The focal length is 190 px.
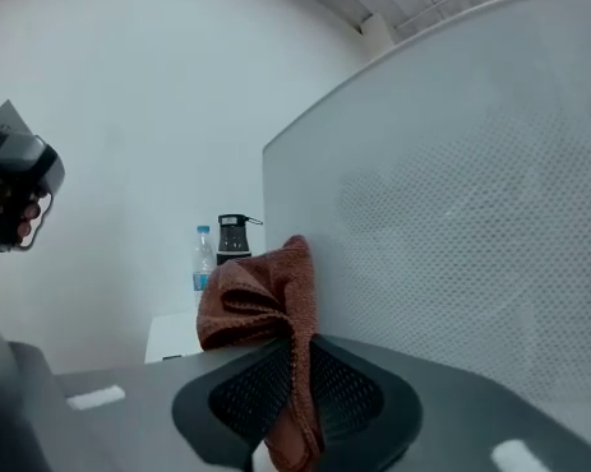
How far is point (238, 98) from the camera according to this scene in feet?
1.991

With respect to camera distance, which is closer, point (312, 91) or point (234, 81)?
point (234, 81)

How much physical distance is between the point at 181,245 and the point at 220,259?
0.121 meters

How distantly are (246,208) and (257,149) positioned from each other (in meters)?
0.218

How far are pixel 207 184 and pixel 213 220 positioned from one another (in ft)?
0.359

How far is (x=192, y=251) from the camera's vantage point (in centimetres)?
50.2

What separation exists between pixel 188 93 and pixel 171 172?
28.7cm

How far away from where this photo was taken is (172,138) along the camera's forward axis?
1.599 ft

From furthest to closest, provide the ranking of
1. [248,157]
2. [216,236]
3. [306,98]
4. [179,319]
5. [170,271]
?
[306,98]
[248,157]
[216,236]
[170,271]
[179,319]

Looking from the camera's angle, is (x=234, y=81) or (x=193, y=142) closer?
(x=193, y=142)

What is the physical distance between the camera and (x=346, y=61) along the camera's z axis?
102.8 centimetres

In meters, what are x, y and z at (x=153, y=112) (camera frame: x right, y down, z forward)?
(-0.426, -0.367, 0.451)

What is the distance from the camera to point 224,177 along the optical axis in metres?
0.572

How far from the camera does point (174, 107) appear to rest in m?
0.485

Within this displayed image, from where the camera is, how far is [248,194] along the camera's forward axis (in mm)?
617

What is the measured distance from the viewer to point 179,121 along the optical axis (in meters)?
0.496

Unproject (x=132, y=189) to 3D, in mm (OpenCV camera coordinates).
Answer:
(-434, -124, 424)
